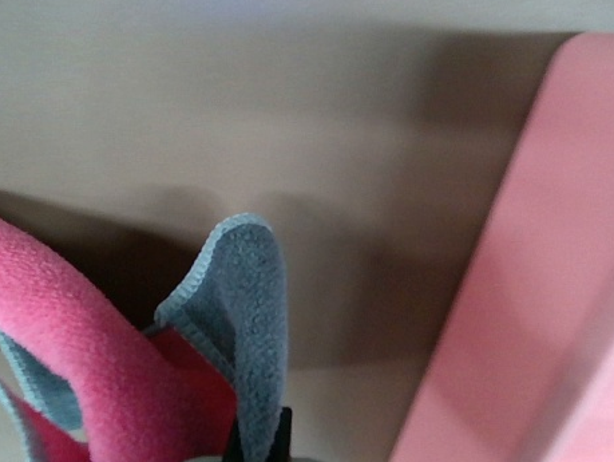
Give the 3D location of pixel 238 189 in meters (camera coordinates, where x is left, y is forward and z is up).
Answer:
(0.029, 0.221, 0.018)

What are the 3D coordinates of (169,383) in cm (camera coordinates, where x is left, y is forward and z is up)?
(4.4, 16.1, -4.8)

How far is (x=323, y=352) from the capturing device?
267 mm

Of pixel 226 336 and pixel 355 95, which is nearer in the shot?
pixel 226 336

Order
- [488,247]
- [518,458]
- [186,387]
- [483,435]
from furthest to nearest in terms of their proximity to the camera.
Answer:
[488,247], [483,435], [518,458], [186,387]

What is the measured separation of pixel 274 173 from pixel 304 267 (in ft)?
0.159

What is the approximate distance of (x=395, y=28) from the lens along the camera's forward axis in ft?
0.657

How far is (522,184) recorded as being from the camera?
0.728ft

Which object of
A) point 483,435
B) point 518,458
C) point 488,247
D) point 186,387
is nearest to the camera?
point 186,387

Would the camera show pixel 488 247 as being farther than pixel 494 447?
Yes

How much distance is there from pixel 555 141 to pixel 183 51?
0.146m

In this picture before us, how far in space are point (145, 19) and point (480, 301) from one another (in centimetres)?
18.3

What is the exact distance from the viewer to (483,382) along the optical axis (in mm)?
222

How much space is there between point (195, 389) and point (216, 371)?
0.015m

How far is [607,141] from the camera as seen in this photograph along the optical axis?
0.172 metres

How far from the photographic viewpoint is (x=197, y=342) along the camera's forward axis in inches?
7.36

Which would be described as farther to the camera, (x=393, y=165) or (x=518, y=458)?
(x=393, y=165)

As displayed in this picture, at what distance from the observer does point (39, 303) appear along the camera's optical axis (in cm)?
16.9

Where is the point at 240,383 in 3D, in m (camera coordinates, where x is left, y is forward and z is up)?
(0.017, 0.133, -0.040)

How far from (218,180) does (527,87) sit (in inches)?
5.29

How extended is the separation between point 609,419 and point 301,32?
0.299 m

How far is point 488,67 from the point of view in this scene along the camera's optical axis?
0.695 ft

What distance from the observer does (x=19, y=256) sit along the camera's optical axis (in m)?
0.178
